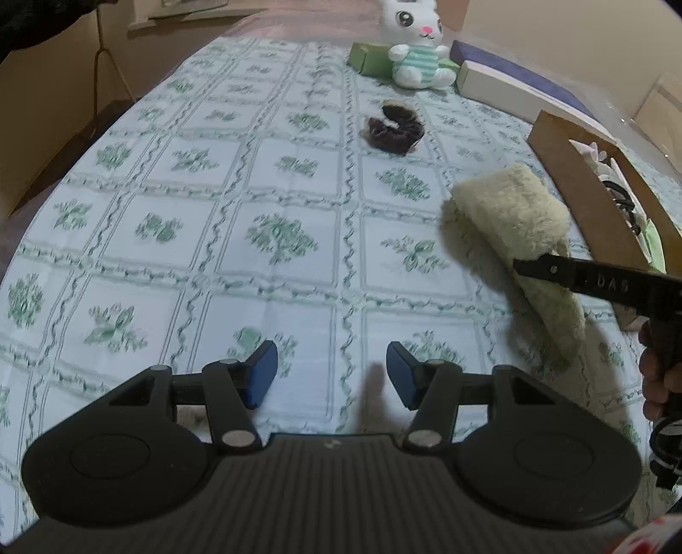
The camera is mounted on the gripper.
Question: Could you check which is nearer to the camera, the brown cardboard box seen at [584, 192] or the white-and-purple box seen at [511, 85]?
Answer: The brown cardboard box.

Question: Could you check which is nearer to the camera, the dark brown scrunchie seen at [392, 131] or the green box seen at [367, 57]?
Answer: The dark brown scrunchie.

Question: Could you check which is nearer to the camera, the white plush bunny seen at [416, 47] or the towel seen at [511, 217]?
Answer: The towel.

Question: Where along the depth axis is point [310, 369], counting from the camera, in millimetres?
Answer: ~176 millimetres.

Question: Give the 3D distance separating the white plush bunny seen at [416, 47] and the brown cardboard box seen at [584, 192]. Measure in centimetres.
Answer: ~32 centimetres.

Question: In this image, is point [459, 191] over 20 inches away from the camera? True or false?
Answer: False.

